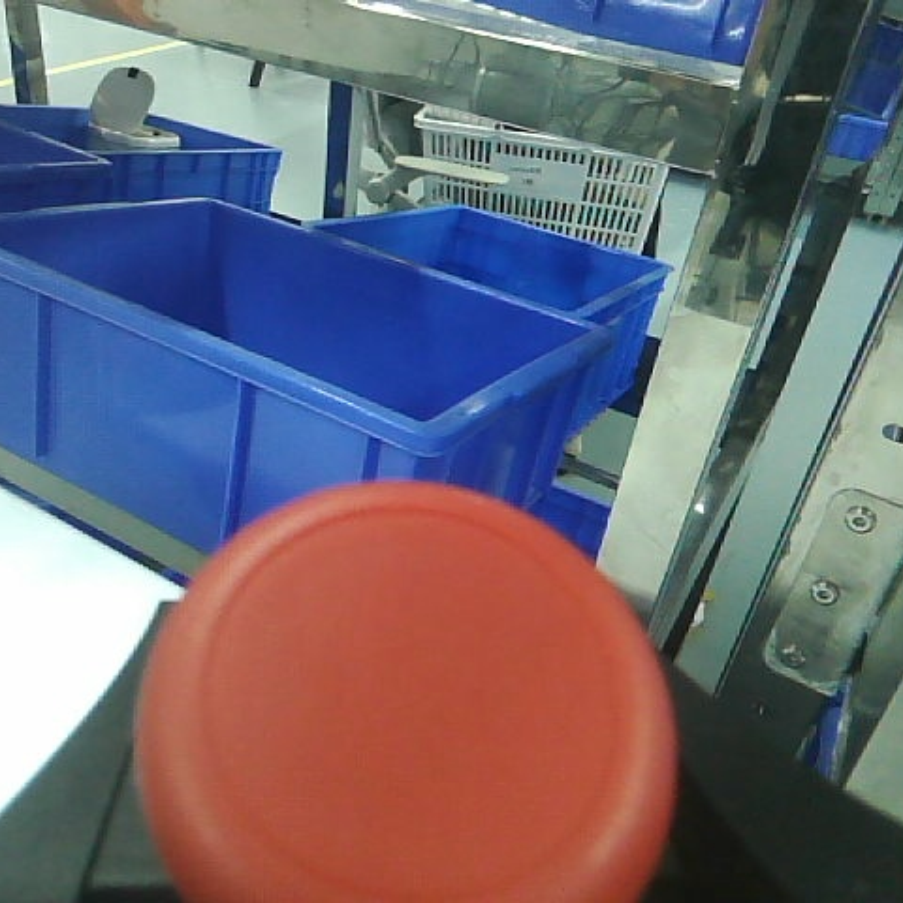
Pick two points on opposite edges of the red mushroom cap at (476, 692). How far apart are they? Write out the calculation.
Physical size ~ 4.3 cm
Edges: (142, 692), (668, 692)
Apparent size = 668 - 142 = 526 px
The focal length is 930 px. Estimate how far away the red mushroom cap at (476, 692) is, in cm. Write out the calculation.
Depth = focal length * physical size / apparent size = 930 * 4.3 / 526 = 7.6 cm
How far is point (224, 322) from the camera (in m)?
0.99
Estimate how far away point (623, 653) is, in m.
0.08
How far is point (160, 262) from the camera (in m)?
0.94
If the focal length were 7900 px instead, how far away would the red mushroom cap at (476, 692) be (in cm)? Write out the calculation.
Depth = focal length * physical size / apparent size = 7900 * 4.3 / 526 = 64.6 cm
